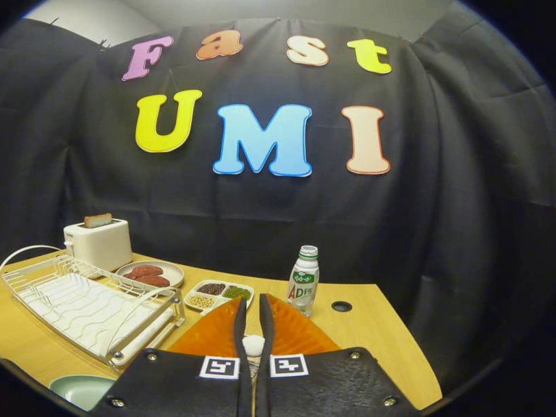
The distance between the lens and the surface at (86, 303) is 12.2 in.
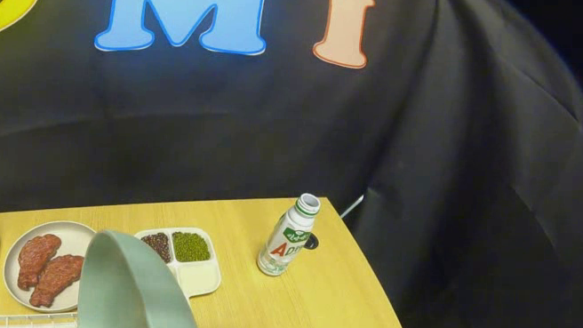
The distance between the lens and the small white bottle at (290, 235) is 17.8 in.
